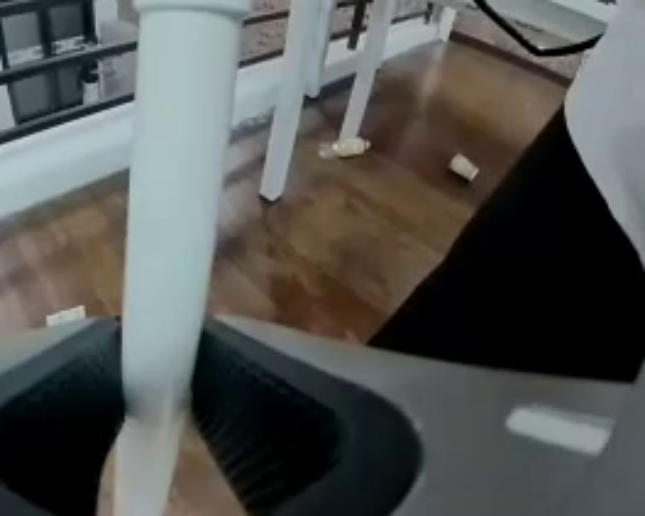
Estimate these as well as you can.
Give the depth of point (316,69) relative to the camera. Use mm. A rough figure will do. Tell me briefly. Approximately 1638 millimeters.
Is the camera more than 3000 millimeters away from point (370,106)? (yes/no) No.
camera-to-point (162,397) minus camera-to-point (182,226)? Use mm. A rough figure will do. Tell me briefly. Around 24 millimeters deeper.
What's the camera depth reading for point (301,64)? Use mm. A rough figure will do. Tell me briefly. Maybe 865 millimeters.
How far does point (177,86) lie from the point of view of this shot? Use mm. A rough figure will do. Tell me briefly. Somewhere near 76 millimeters.
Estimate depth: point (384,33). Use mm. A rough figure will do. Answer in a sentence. It's about 1207 millimeters away.
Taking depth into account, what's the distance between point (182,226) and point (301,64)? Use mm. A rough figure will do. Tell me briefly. Just about 899 millimeters.
